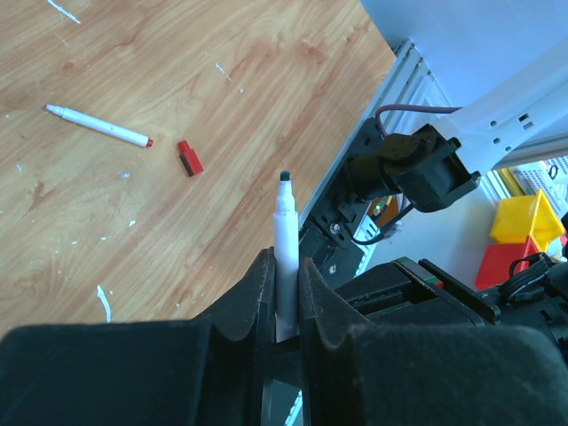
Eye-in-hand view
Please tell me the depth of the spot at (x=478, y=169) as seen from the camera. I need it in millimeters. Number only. 356
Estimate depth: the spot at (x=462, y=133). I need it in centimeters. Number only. 34.3
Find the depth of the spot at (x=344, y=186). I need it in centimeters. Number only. 45.7
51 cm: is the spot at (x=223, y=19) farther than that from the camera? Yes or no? No.
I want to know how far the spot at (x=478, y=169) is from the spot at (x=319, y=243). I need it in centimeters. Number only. 19.4
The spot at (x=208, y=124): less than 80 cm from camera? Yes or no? Yes.
